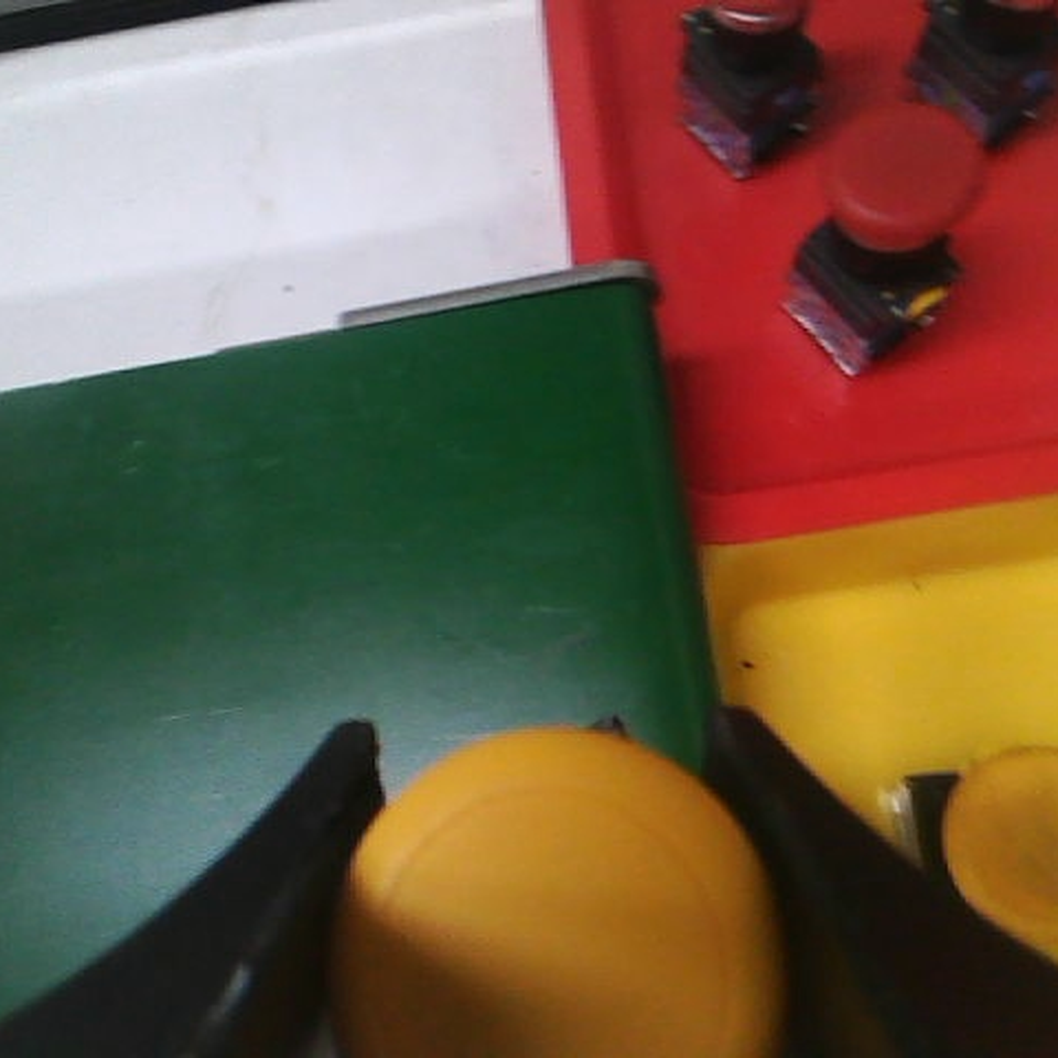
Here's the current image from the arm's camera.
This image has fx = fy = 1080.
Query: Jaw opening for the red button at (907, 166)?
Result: 3.6 cm
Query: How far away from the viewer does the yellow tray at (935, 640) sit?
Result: 29.9 cm
